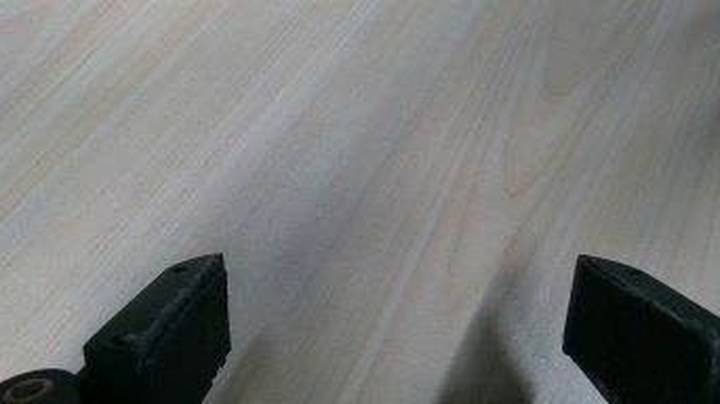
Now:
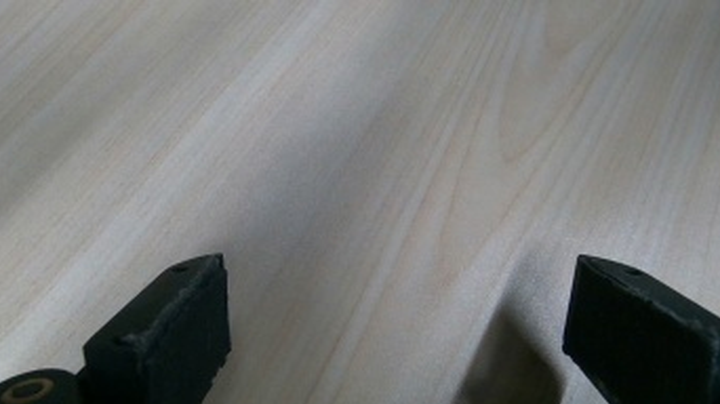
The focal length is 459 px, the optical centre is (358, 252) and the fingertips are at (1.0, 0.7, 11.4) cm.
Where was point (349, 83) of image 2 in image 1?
[364, 123]
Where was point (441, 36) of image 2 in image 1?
[448, 80]
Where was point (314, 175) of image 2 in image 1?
[330, 208]
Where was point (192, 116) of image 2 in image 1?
[218, 152]
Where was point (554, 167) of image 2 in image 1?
[555, 202]
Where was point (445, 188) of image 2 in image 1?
[452, 221]
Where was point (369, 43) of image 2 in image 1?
[382, 85]
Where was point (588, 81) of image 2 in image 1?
[586, 121]
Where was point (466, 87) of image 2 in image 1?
[472, 127]
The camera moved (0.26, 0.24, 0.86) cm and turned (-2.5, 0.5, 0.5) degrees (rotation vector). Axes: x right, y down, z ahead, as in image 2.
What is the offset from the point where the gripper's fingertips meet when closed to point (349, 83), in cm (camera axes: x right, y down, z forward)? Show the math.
Same point in image 1: (364, 123)
Lens distortion: small
Corrected for the turn = (364, 123) rotated by (2.5, -0.5, -0.5) degrees = (359, 101)
Parallax in y = 101 − 83 = 18 px
Pixels from centre = 101 − 252 = -151 px
Depth = (focal length × move down − pixels from centre × move ahead) / parallax = (459 × 0.24 − (-151) × 0.86) / 18 = (110.16 − (-129.86)) / 18 = 240.02 / 18 = 13.3 cm
Right of the camera = (x − centre x) × depth / focal length = (349 − 358) × 13.3 / 459 = -0.3 cm
Down from the camera = (y − centre y) × depth / focal length = (83 − 252) × 13.3 / 459 = -4.9 cm
Offset = (right, down, depth) − fingertips = (-0.3, -4.9, 13.3) − (1.0, 0.7, 11.4) = (-1.3, -5.6, 1.9) cm
Between the fingers? no
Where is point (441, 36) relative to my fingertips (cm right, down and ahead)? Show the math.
Same point in image 1: (448, 80)
Lens distortion: small
Corrected for the turn = (448, 80) rotated by (2.5, -0.5, -0.5) degrees = (444, 56)
Parallax in y = 56 − 36 = 20 px
Pixels from centre = 56 − 252 = -196 px
Depth = (focal length × move down − pixels from centre × move ahead) / parallax = (459 × 0.24 − (-196) × 0.86) / 20 = (110.16 − (-168.56)) / 20 = 278.72 / 20 = 13.9 cm
Right of the camera = (x − centre x) × depth / focal length = (441 − 358) × 13.9 / 459 = 2.5 cm
Down from the camera = (y − centre y) × depth / focal length = (36 − 252) × 13.9 / 459 = -6.5 cm
Offset = (right, down, depth) − fingertips = (2.5, -6.5, 13.9) − (1.0, 0.7, 11.4) = (1.5, -7.2, 2.5) cm
Between the fingers? no
